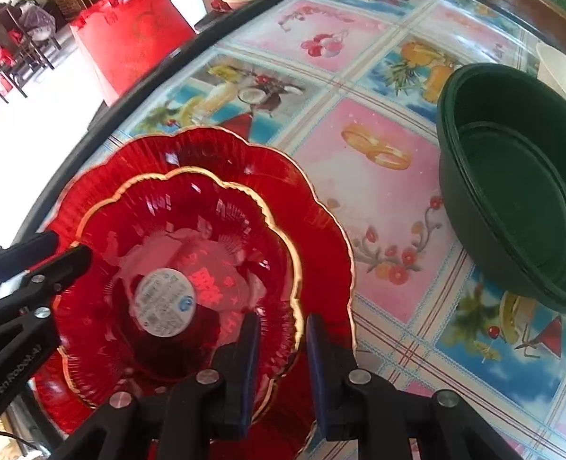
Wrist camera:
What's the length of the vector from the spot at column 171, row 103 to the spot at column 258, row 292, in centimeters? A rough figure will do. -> 19 centimeters
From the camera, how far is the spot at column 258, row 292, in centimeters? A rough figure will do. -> 16 centimeters
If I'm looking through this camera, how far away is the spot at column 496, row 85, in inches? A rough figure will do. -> 6 inches
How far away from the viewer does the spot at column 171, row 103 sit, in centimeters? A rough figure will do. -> 23 centimeters
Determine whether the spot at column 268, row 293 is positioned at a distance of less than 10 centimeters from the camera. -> no
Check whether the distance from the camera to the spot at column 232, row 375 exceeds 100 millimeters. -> no
